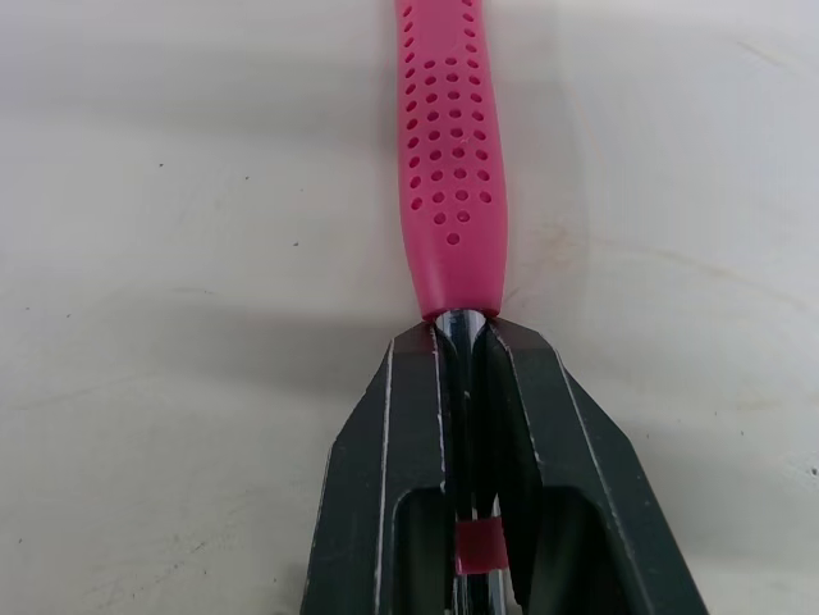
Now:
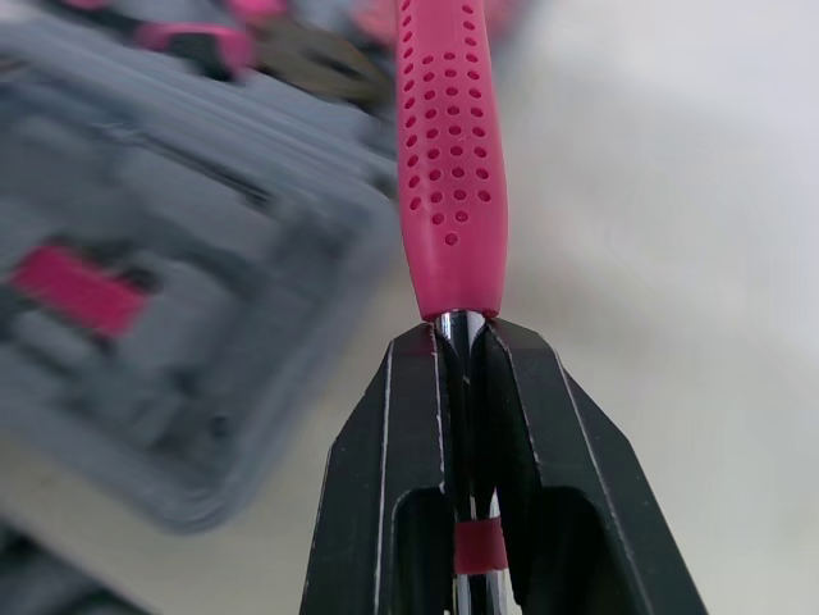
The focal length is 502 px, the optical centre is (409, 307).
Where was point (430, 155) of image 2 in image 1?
moved
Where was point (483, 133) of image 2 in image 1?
moved
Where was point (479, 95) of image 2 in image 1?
moved
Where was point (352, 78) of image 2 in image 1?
out of view
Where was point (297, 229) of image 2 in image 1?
out of view
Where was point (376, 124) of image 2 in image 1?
out of view
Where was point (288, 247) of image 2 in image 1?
out of view
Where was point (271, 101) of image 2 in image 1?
out of view
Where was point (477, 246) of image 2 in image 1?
moved
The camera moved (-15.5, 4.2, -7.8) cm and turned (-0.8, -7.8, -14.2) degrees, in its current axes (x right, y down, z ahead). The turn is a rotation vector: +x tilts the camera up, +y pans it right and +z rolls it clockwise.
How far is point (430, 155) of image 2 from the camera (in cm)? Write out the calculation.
Match in image 1: it moved, so can't triangulate
Depth ≈ 10.2 cm
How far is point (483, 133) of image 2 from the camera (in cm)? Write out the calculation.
Match in image 1: it moved, so can't triangulate
Depth ≈ 10.3 cm
